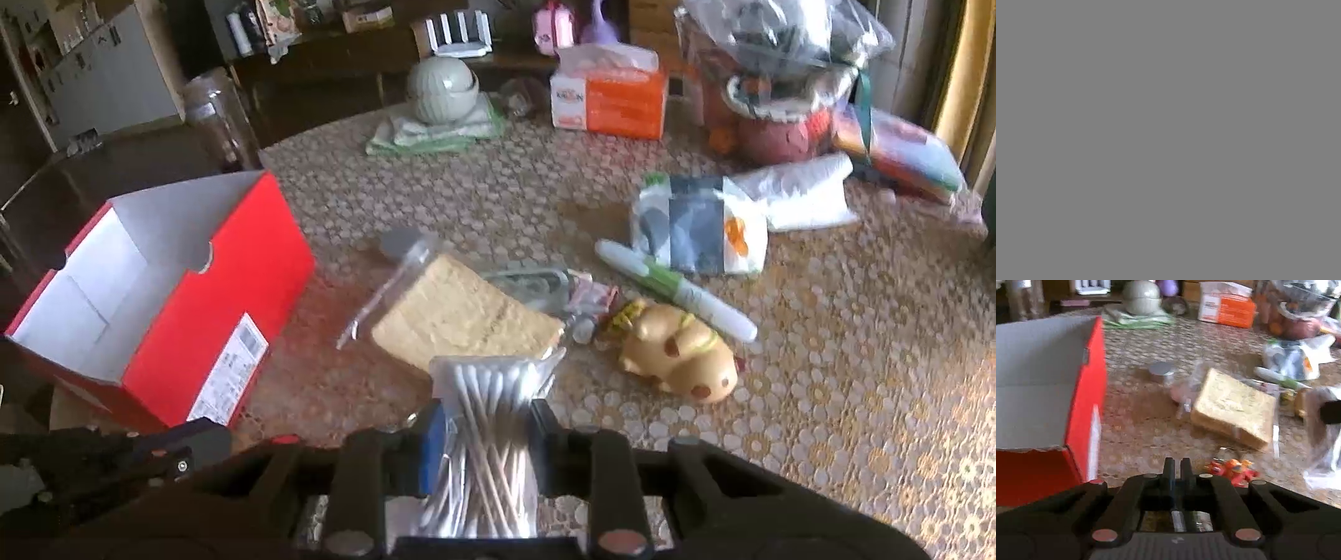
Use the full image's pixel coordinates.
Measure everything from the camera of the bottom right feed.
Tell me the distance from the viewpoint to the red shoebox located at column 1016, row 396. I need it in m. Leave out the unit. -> 0.32
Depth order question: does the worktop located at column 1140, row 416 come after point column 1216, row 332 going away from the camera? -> no
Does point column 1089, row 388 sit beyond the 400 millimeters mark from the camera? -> no
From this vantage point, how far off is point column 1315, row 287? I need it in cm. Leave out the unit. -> 43
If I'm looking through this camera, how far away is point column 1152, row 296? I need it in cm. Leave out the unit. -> 50
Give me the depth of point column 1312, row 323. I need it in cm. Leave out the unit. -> 50
